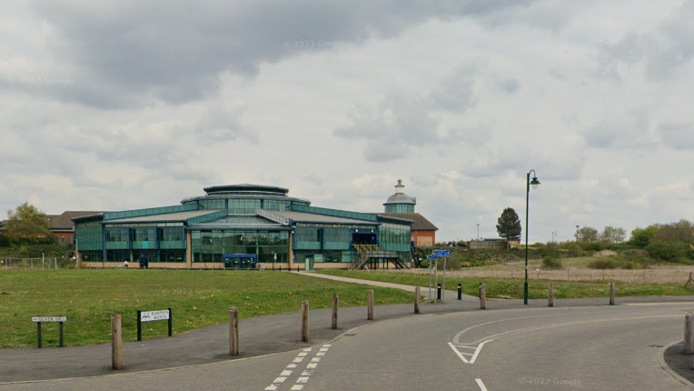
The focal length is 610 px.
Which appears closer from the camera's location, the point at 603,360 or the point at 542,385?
the point at 542,385

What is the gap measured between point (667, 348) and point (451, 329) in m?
7.15

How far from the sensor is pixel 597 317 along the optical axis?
1114 inches

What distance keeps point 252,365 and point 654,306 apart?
28.5 metres

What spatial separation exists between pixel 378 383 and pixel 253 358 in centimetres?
455

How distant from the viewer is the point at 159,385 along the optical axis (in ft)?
41.4

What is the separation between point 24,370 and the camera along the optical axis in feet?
47.1

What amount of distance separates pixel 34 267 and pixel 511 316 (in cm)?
6089

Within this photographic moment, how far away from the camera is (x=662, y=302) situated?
125 feet

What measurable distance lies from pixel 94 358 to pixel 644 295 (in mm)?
39280

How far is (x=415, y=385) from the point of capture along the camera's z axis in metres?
12.4

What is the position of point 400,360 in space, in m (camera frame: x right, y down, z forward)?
(1.35, 4.18, 15.57)

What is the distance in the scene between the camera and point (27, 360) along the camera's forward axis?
52.0ft

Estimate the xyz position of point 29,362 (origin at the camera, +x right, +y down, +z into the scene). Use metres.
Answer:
(-8.01, 4.21, 15.52)

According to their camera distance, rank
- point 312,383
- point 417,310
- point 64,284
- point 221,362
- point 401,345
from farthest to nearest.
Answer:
point 64,284 > point 417,310 > point 401,345 > point 221,362 > point 312,383

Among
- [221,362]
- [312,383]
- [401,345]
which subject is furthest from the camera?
[401,345]

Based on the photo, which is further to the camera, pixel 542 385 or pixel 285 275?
pixel 285 275

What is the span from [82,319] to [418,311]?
14894 mm

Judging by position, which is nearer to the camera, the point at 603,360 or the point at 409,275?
the point at 603,360

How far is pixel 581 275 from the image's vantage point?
60781mm

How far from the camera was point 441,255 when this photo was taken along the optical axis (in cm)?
3347

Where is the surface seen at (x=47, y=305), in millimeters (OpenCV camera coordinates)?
(-13786, 5083, 28312)

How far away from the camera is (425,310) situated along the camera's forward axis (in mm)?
30672
